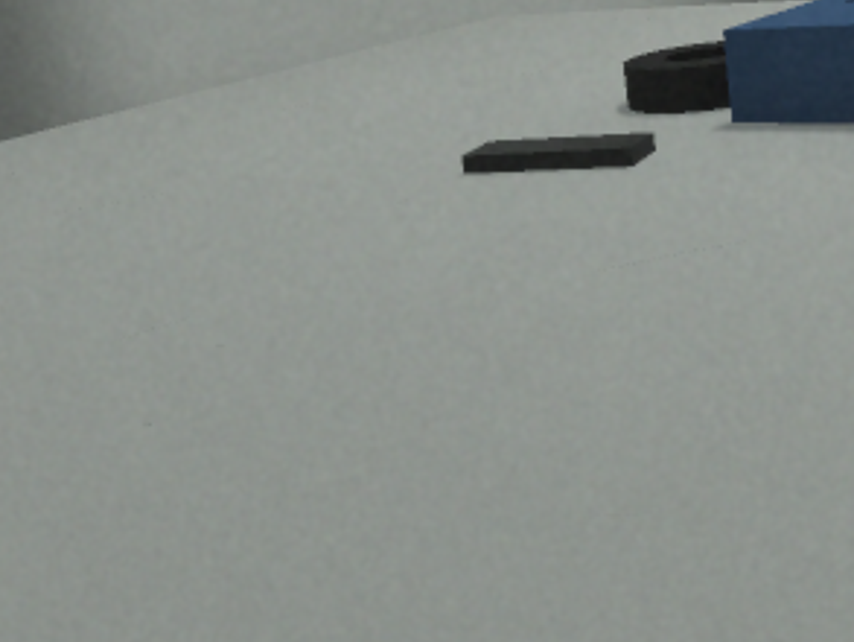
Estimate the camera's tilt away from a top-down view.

approx. 73°

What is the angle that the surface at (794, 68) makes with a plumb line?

approx. 0°

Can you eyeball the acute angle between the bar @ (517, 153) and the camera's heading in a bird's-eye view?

approx. 59°

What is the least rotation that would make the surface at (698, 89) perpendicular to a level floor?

approx. 0°

